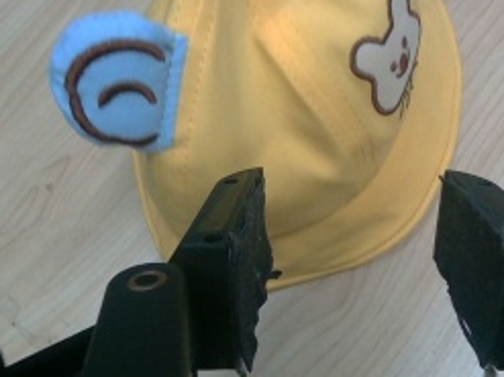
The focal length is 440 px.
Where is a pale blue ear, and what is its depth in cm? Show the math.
Position in the image: (117, 78)
Opposite edges: (105, 142), (125, 11)
Span in the image = √((125 − 105)² + (142 − 11)²) = 133 px
Actual span ≈ 4.0 cm
Distance from the camera = focal length × actual span ÷ span in the image = 440 × 4.0 ÷ 133 = 13.2 cm
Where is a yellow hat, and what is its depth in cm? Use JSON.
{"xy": [309, 100], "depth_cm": 16.3}
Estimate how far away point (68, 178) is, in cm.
26.5
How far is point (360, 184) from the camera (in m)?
0.19
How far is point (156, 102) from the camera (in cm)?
14.1
